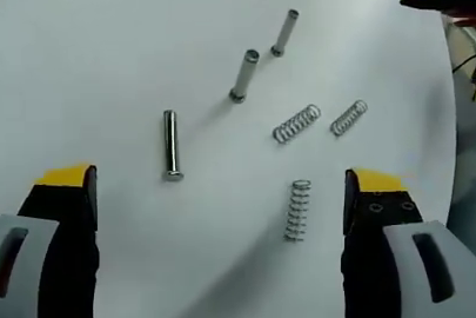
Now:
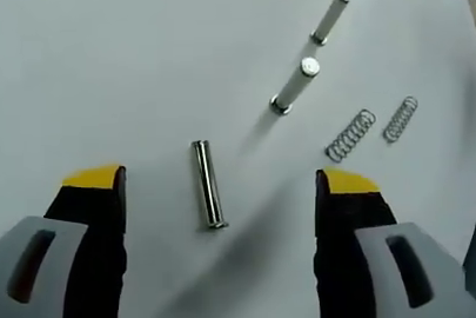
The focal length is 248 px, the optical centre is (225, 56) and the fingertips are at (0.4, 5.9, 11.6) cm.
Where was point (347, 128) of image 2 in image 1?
[294, 117]
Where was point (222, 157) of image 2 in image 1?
[184, 126]
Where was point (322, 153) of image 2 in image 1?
[270, 135]
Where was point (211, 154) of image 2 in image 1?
[177, 121]
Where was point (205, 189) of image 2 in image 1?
[169, 144]
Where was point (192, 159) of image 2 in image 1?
[162, 123]
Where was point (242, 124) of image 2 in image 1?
[203, 105]
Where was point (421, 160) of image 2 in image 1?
[370, 155]
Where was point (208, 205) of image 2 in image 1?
[170, 156]
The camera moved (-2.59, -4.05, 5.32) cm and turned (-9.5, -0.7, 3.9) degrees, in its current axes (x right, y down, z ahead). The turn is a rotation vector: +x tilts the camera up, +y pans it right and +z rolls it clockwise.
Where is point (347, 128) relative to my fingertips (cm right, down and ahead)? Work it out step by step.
Match in image 1: (294, 117)
Lens distortion: too large to triangulate
Depth by eye ≈ 17.0 cm
Right of the camera ≈ 9.4 cm
Down from the camera ≈ 5.6 cm
From the fingertips = (right, down, depth) - fingertips = (9.4, 5.6, 17.0) - (0.4, 5.9, 11.6) = (9.0, -0.3, 5.4) cm
Would the fingertips close on that exact spot? no
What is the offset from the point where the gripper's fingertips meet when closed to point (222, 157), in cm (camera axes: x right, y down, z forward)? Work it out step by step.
Match in image 1: (184, 126)
Lens distortion: small
Corrected for the turn = (184, 126) rotated by (9.5, 0.7, -3.9) degrees = (192, 86)
Disparity in y = 86 - 157 = -71 px
Pixels from centre = 86 - 56 = 30 px
Depth = (focal length · move down - pixels from centre · move ahead) / disparity = (248 · (-4.05) - 30 · 5.32) / (-71) = (-1004.4 - 159.6) / (-71) = -1164 / (-71) = 16.4 cm
Right of the camera ≈ -0.2 cm
Down from the camera ≈ 7.0 cm
From the fingertips = (right, down, depth) - fingertips = (-0.2, 7.0, 16.4) - (0.4, 5.9, 11.6) = (-0.6, 1.1, 4.8) cm
Would the fingertips close on that exact spot? no
